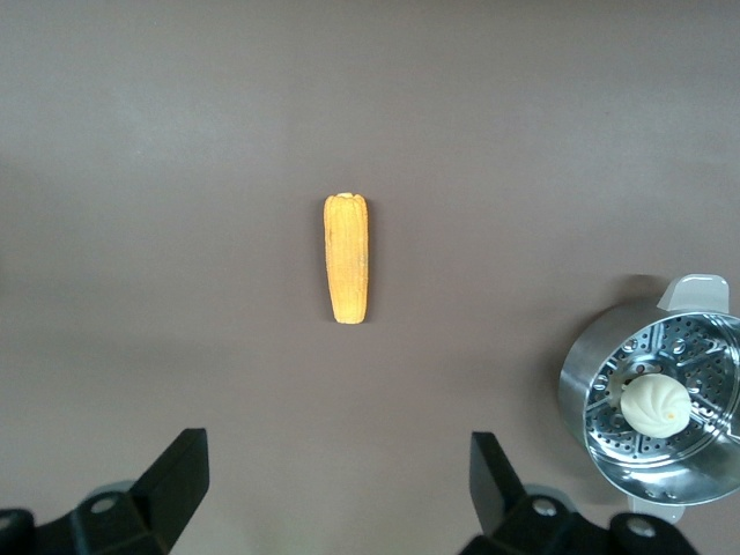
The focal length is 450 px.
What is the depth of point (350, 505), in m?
0.63
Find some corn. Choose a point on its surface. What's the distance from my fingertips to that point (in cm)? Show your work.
Where the fingertips would meet: pixel (343, 442), depth ≈ 16.4 cm
Corn: pixel (345, 211), depth ≈ 51.1 cm
Ahead = object depth − fingertip depth = 51.1 − 16.4 = 34.7 cm
Right of the fingertips ≈ -2.1 cm
Down from the fingertips ≈ -13.8 cm
Straight-line distance = √(ahead² + right² + down²) = √(34.7² + (-2.1)² + (-13.8)²) = 37.4 cm
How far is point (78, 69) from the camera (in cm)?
52.1
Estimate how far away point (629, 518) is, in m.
0.10
